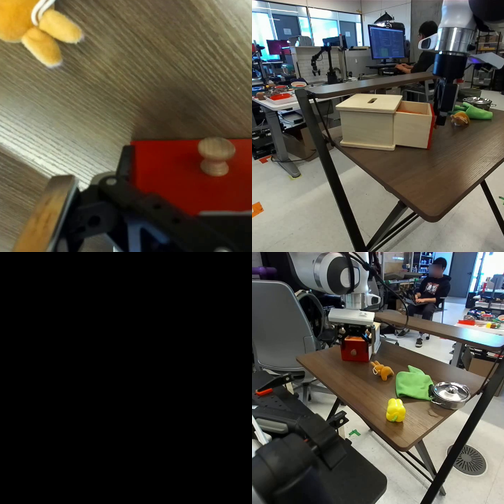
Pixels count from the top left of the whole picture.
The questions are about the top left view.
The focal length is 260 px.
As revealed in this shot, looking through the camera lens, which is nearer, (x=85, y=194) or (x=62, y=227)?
(x=62, y=227)

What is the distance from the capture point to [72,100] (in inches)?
8.31

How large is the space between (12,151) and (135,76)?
4.82 inches

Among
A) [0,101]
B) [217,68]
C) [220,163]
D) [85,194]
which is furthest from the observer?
[0,101]

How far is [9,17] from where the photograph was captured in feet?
0.49

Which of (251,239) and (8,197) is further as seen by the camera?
(8,197)

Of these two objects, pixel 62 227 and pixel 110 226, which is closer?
pixel 62 227

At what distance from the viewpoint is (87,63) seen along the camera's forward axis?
0.646 ft

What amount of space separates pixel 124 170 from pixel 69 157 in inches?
4.61

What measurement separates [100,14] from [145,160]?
0.10m

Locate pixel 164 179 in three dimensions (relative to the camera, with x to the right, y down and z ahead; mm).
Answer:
(24, 34, 166)

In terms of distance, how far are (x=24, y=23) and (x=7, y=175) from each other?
0.15 meters

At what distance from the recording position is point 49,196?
0.11 m

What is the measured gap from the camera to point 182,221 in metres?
0.08

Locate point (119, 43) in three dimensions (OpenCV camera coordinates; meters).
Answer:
(-0.004, -0.058, 0.188)

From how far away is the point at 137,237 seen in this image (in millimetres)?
98

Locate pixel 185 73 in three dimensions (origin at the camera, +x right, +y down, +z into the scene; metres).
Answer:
(0.044, -0.039, 0.194)

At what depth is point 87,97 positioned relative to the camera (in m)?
0.21

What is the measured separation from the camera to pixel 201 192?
0.15 m

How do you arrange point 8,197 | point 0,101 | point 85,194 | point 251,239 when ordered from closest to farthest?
1. point 251,239
2. point 85,194
3. point 0,101
4. point 8,197

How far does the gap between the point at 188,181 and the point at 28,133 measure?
0.14 metres

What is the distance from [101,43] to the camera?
7.46 inches
